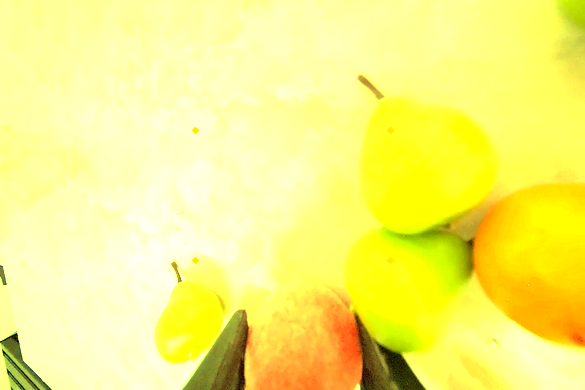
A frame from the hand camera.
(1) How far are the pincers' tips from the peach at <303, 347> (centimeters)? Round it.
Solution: 2 cm
